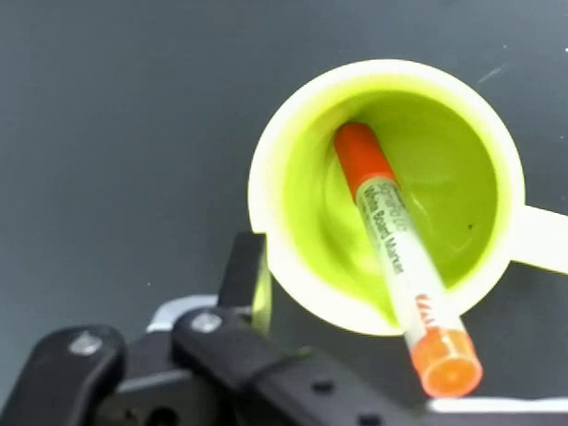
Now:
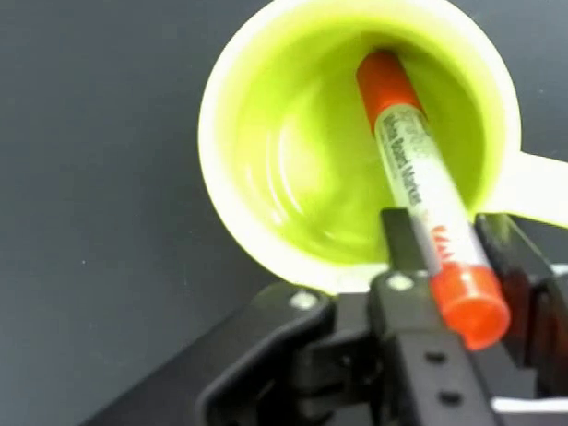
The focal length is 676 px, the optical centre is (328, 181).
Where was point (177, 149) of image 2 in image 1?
[231, 185]
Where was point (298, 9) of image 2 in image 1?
[334, 85]
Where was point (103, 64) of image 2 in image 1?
[168, 108]
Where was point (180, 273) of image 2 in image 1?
hidden
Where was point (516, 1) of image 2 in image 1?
[539, 54]
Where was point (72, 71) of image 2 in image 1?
[140, 115]
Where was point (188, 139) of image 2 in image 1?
[241, 176]
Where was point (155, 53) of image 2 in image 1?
[213, 99]
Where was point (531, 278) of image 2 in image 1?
on the gripper
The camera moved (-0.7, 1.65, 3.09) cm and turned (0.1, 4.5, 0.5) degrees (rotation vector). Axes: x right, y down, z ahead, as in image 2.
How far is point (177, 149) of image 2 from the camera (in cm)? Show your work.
Match in image 1: (231, 185)
Lens distortion: small
Without the rotation = (231, 185) rotated by (-0.1, -4.5, -0.5) degrees = (176, 187)
Shift in y = 187 − 149 = 38 px
Pixels from centre = 187 − 181 = 6 px
Depth = (focal length × move down − pixels from centre × move ahead) / shift = (676 × 1.65 − 6 × 3.09) / 38 = (1115.4 − 18.54) / 38 = 1096.86 / 38 = 28.9 cm
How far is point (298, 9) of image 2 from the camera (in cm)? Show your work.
Match in image 1: (334, 85)
Lens distortion: small
Without the rotation = (334, 85) rotated by (-0.1, -4.5, -0.5) degrees = (280, 86)
Shift in y = 86 − 9 = 77 px
Pixels from centre = 86 − 181 = -95 px
Depth = (focal length × move down − pixels from centre × move ahead) / shift = (676 × 1.65 − (-95) × 3.09) / 77 = (1115.4 − (-293.55)) / 77 = 1408.95 / 77 = 18.3 cm
